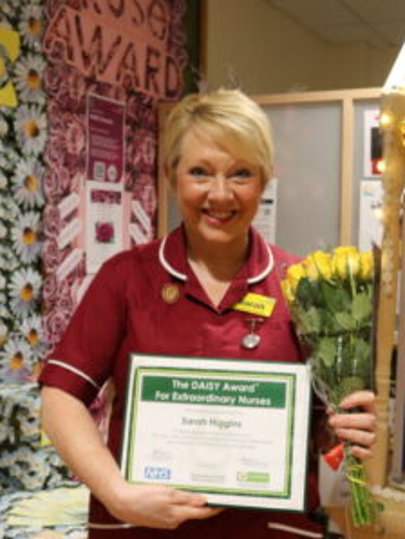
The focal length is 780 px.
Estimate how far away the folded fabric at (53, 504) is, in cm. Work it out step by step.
Edge pixels: (12, 508), (88, 505)
Physical span ≈ 21.8 cm
Apparent span = √((88 - 12)² + (508 - 505)²) = 76 px
Depth = focal length · physical span / apparent span = 780 · 21.8 / 76 = 223.7 cm
